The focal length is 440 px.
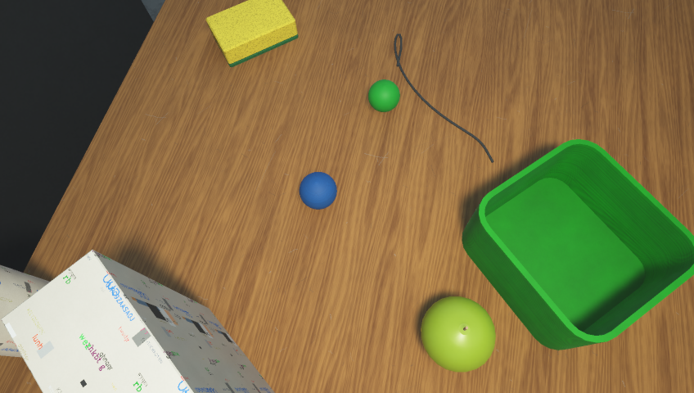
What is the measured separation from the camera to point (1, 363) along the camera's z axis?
45.6 cm

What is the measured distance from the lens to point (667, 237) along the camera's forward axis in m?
0.420

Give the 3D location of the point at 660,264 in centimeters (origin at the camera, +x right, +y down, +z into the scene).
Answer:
(31.5, 6.9, 44.1)

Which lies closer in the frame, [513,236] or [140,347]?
[140,347]

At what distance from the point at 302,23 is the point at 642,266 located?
0.522 metres

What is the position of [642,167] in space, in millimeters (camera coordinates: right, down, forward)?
(348, -34, 516)

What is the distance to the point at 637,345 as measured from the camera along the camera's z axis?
438mm

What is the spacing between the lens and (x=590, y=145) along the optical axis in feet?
1.443

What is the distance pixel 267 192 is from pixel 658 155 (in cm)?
46.7

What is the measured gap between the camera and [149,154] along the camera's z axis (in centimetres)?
55.0

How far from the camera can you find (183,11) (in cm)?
64.5

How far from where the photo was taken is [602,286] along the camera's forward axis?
46.0 centimetres

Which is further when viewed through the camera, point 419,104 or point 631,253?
point 419,104

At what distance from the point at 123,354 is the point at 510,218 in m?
0.402

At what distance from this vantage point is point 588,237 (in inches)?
18.96

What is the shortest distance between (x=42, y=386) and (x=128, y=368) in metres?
0.047

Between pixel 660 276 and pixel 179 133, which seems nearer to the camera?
pixel 660 276
